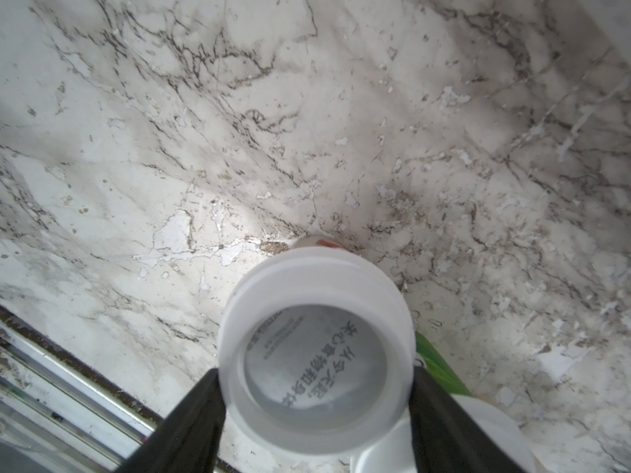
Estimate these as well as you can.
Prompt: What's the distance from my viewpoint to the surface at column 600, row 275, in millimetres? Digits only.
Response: 157

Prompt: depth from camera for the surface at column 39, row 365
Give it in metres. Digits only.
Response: 0.185

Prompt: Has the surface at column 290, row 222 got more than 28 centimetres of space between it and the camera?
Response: no

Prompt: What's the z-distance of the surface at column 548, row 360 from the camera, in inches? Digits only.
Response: 6.8

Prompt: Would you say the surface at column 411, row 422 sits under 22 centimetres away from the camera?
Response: yes

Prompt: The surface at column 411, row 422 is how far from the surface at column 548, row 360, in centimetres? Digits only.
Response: 14.5

